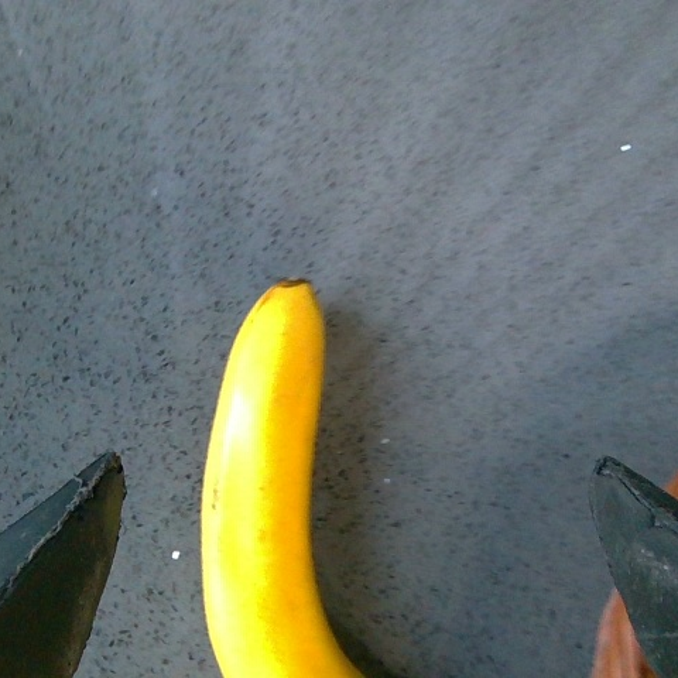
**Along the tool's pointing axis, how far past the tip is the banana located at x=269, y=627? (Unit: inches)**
1.3 in

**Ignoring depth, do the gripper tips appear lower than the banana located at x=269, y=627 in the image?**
No

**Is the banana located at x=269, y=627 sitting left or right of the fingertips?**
Left

